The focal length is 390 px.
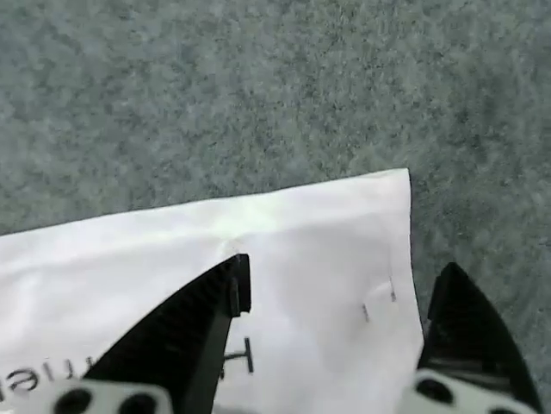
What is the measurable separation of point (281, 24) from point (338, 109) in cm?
4.4

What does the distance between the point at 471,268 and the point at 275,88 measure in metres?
0.129

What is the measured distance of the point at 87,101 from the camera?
16.5 centimetres

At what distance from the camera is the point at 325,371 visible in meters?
0.180

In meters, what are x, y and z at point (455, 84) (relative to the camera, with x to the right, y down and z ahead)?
(0.086, -0.053, 0.179)

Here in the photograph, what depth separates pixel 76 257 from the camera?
0.160 metres

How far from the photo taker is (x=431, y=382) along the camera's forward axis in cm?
7.6

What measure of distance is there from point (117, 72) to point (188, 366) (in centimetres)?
12.9

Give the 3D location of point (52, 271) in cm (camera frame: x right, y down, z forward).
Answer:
(-8.7, 2.8, 16.0)

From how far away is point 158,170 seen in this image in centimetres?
17.1

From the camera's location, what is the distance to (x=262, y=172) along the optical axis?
0.175 meters

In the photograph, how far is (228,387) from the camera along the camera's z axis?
0.179 m

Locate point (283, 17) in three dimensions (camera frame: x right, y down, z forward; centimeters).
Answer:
(0.8, -7.8, 16.8)

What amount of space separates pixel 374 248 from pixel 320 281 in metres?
0.029

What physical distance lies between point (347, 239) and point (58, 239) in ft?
0.393

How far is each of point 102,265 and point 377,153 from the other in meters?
0.129

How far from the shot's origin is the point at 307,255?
16.9cm

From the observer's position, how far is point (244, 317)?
0.173 metres
